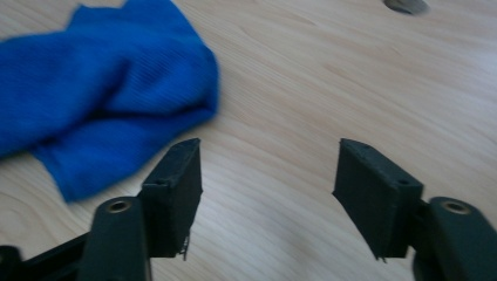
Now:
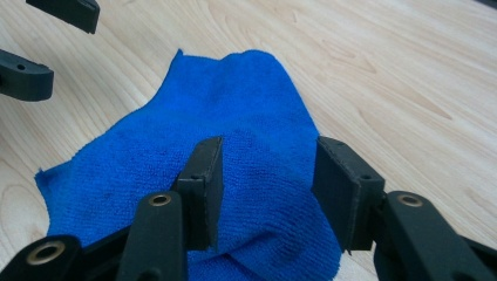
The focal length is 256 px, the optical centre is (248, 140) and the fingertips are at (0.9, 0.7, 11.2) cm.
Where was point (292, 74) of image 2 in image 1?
[184, 10]
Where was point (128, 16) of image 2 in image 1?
out of view
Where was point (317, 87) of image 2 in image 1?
[205, 17]
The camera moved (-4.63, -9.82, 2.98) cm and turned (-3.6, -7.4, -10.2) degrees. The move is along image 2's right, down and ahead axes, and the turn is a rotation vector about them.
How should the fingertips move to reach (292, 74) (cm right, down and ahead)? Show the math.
In image 1: (184, 10)
Lens distortion: small
With the camera's turn undone = (184, 10) rotated by (3.6, 7.4, 10.2) degrees = (242, -15)
Disparity in y = -15 - 74 = -89 px
Pixels from centre = -15 - 140 = -155 px
Depth = (focal length * move down - pixels from centre * move ahead) / disparity = (256 * (-9.82) - (-155) * 2.98) / (-89) = (-2513.92 - (-461.9)) / (-89) = -2052.02 / (-89) = 23.1 cm
Right of the camera = (x - centre x) * depth / focal length = (292 - 248) * 23.1 / 256 = 4.0 cm
Down from the camera = (y - centre y) * depth / focal length = (74 - 140) * 23.1 / 256 = -6.0 cm
From the fingertips = (right, down, depth) - fingertips = (4.0, -6.0, 23.1) - (0.9, 0.7, 11.2) = (3.1, -6.7, 11.9) cm
If I closed now, would that point be between the fingertips? no
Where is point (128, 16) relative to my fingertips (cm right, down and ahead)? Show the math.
In image 1: out of view, so can't triangulate
Depth: about 27.2 cm
Right of the camera: about -12.9 cm
Down from the camera: about -13.3 cm
From the fingertips = (right, down, depth) - fingertips = (-12.9, -13.3, 27.2) - (0.9, 0.7, 11.2) = (-13.8, -14.0, 16.0) cm
If I closed now, would that point be between the fingertips? no
